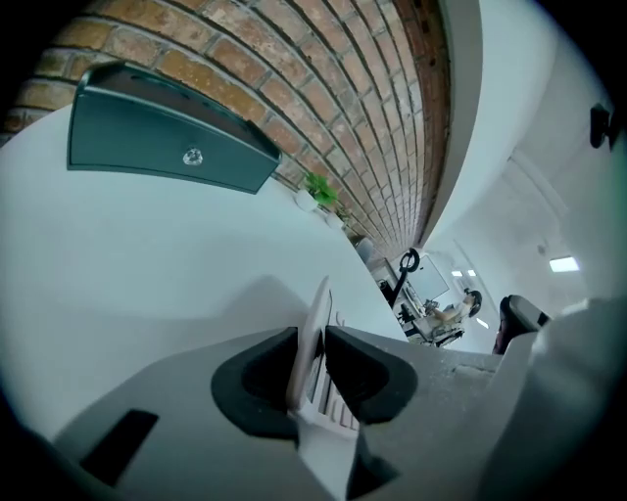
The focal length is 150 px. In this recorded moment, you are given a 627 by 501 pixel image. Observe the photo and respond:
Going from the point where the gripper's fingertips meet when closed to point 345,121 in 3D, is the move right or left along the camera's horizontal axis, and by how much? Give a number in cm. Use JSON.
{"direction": "right", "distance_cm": 7.8}

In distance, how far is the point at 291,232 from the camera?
0.256m

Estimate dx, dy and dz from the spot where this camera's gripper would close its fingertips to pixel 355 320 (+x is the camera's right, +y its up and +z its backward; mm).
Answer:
(64, -66, -124)

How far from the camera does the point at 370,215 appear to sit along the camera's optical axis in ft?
2.695

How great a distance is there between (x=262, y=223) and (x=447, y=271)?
4917 millimetres

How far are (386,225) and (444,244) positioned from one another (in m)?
3.134

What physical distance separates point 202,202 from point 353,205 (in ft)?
2.076

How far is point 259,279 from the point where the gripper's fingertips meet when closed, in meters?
0.073

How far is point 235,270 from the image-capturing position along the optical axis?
0.413 ft

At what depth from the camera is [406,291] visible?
5.742 feet

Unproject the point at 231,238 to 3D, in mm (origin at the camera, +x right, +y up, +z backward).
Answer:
(-85, 13, -144)

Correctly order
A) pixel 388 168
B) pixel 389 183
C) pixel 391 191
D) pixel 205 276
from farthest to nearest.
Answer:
1. pixel 391 191
2. pixel 389 183
3. pixel 388 168
4. pixel 205 276

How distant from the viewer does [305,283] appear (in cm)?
19.5

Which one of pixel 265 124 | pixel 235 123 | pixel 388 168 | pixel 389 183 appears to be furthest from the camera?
pixel 389 183

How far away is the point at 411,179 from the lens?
0.675m

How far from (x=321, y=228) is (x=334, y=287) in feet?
0.666

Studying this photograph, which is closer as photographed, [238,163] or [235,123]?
[238,163]

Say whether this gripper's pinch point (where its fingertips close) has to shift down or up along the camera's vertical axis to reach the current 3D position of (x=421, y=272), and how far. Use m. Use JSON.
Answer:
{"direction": "down", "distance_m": 0.565}

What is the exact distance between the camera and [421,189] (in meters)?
0.815

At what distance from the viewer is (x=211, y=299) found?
9.3cm

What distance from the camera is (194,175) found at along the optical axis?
0.438 feet

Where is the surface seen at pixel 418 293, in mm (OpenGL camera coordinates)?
(3017, -1201, -3609)

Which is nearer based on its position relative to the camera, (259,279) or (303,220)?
(259,279)

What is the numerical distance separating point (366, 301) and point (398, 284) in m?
0.681

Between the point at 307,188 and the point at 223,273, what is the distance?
0.294m

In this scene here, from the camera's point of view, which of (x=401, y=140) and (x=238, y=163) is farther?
(x=401, y=140)

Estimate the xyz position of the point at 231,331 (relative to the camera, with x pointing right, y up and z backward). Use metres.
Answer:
(-0.058, -0.058, -0.091)
